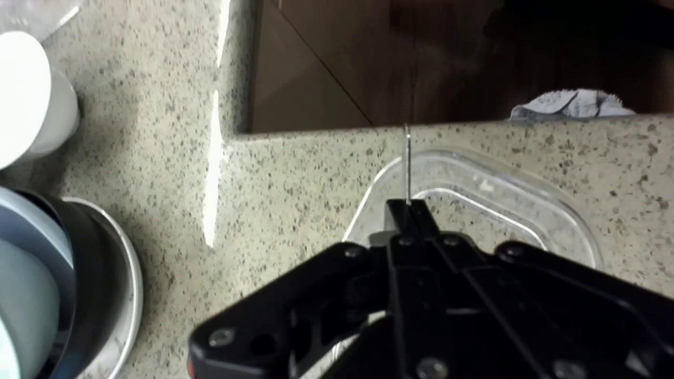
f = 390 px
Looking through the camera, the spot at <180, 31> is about 0.369 m away.
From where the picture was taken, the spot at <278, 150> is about 0.319 m away.
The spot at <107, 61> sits 0.394 m from the camera.
